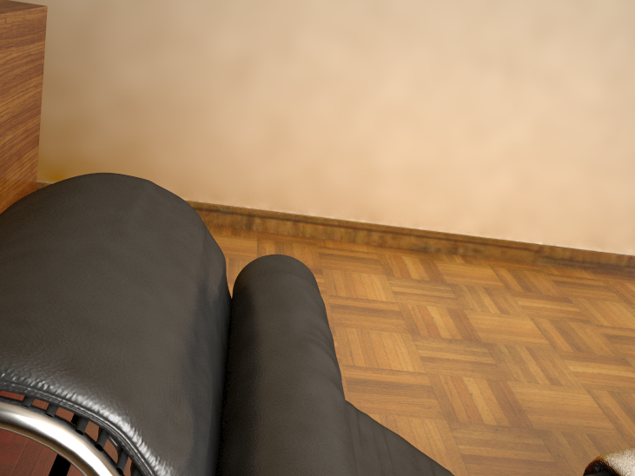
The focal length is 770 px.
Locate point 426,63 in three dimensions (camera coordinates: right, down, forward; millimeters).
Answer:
(461, -739, 3208)

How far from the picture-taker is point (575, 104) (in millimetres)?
3319

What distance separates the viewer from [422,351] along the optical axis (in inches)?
99.2

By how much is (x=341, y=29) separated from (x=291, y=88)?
0.32 metres

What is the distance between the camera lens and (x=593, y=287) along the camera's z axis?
336 cm

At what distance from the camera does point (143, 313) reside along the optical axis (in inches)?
28.9

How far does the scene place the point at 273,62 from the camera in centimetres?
316

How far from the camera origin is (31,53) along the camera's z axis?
2.18 meters

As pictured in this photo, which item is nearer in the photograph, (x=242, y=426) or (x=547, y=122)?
(x=242, y=426)

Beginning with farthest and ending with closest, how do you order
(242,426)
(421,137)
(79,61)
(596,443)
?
1. (421,137)
2. (79,61)
3. (596,443)
4. (242,426)

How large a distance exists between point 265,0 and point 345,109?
22.2 inches

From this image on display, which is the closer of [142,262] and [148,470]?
[148,470]

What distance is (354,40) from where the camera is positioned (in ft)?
10.3

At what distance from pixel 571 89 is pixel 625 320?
101 centimetres

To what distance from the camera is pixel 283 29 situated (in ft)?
10.2

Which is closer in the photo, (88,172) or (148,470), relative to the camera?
(148,470)

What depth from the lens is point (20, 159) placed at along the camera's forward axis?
2.23m

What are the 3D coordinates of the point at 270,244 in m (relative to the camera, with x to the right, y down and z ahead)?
(-0.20, 0.03, 3.26)

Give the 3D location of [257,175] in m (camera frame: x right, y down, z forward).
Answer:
(-0.26, -0.27, 3.32)

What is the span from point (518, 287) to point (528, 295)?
3.1 inches

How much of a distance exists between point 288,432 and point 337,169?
8.76 feet

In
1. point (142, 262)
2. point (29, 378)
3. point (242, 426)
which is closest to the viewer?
point (29, 378)

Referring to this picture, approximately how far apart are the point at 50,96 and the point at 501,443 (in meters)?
2.22
